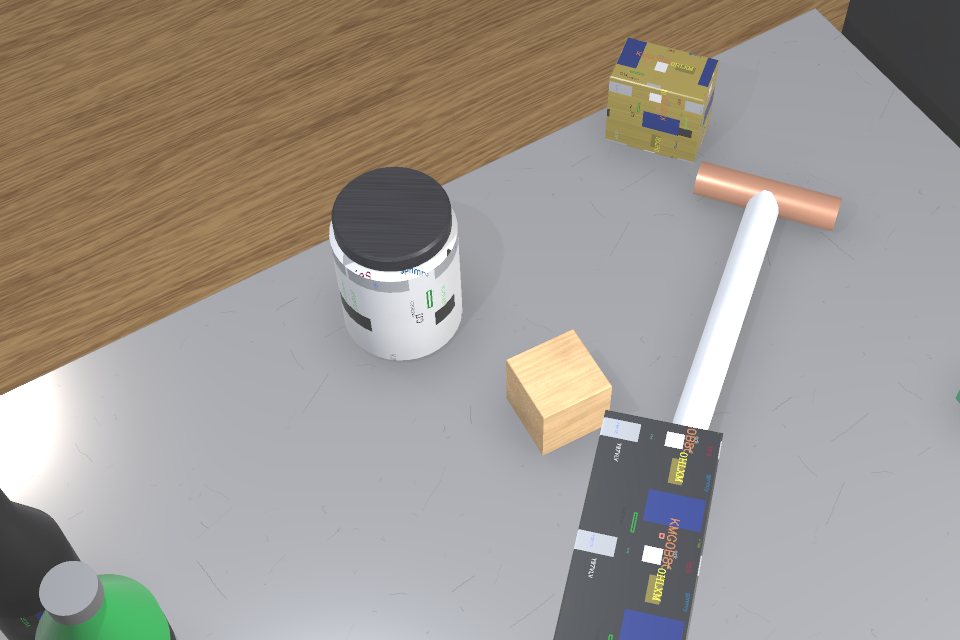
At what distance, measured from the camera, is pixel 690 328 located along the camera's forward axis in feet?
3.46

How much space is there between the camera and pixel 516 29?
7.316 feet

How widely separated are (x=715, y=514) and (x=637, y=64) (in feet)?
1.17

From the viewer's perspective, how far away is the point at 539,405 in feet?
3.15

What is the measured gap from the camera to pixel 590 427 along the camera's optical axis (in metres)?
1.00

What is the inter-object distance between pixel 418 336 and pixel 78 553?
27.5 cm

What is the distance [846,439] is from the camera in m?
1.00

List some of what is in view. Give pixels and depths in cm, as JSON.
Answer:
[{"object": "hammer", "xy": [741, 272], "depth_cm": 105.0}, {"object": "jar", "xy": [397, 262], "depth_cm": 94.2}]

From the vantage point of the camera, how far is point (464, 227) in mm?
1110

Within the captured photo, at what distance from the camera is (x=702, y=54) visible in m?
2.19

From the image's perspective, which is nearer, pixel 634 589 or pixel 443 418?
pixel 634 589

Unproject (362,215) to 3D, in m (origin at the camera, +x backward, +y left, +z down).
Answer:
(-0.960, 0.079, -0.070)

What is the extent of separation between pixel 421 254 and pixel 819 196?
1.093 ft

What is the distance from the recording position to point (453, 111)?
213.9cm

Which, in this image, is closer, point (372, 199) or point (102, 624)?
point (102, 624)

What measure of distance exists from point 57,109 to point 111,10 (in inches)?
8.47

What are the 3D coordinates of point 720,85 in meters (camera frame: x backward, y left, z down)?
(-1.186, -0.200, -0.195)

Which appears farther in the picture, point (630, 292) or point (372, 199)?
point (630, 292)
